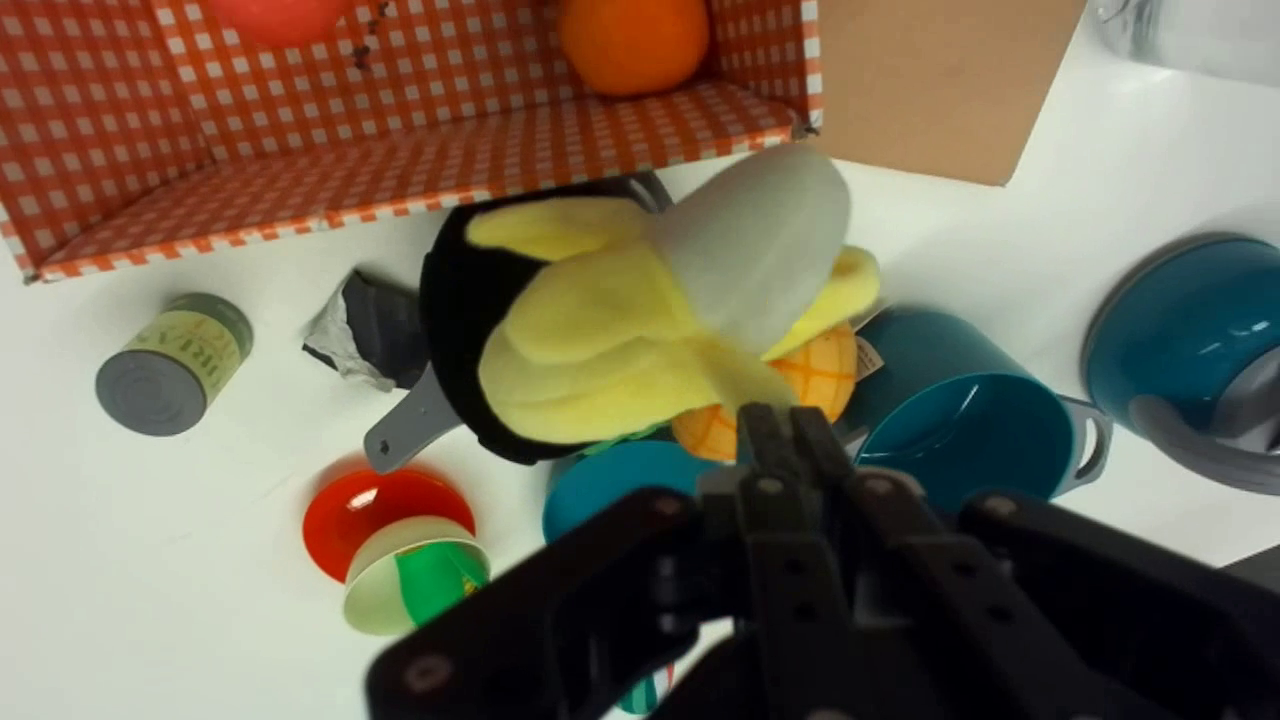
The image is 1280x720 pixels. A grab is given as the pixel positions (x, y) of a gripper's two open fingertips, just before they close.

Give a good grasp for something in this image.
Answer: [[353, 511], [437, 608]]

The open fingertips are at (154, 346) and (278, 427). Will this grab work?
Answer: No

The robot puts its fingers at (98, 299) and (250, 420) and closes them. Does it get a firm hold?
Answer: Yes

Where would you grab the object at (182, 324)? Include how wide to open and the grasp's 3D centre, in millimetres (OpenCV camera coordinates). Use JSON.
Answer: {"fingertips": [[112, 317], [243, 402]], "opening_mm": 64, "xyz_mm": [-215, 0, 341]}

